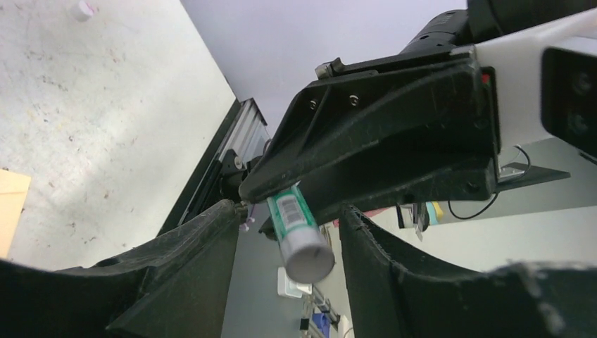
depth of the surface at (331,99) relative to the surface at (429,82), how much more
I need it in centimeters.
4.0 centimetres
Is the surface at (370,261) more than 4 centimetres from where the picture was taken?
Yes
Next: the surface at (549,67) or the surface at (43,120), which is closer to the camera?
The surface at (549,67)
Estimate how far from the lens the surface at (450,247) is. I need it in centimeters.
247.2 centimetres
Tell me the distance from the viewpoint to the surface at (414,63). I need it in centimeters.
15.9 centimetres
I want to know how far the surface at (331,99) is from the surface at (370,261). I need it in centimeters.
11.2 centimetres
